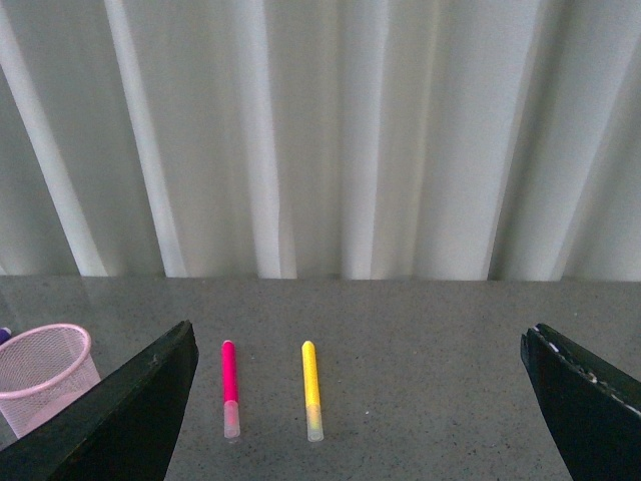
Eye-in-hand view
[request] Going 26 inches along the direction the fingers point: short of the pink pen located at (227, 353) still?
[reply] No.
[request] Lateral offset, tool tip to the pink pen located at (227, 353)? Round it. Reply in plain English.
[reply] Measured left/right from the fingertips, the pink pen located at (227, 353) sits 0.12 meters left.
